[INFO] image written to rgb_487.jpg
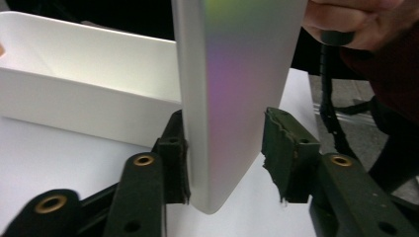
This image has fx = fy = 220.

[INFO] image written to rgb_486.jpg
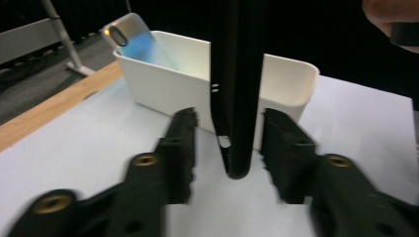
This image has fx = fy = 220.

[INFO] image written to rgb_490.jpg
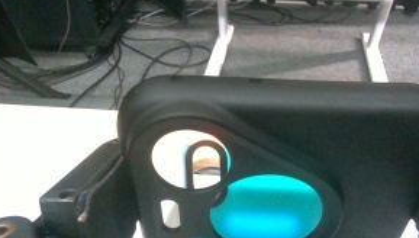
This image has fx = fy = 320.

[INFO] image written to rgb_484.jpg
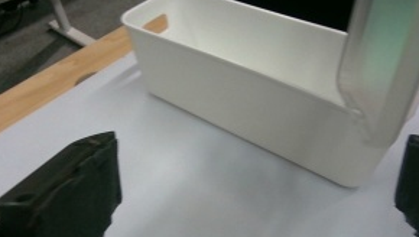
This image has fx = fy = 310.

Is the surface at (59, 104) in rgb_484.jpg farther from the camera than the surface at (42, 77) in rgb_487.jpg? Yep.
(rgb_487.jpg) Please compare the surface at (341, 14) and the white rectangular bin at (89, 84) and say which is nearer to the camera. The surface at (341, 14).
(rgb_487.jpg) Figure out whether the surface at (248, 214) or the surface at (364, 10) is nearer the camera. The surface at (364, 10).
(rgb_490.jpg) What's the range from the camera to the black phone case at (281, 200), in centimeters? 8.0 centimeters.
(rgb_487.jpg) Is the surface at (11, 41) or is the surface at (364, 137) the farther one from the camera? The surface at (364, 137).
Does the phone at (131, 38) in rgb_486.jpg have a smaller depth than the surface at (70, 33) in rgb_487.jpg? Nope.
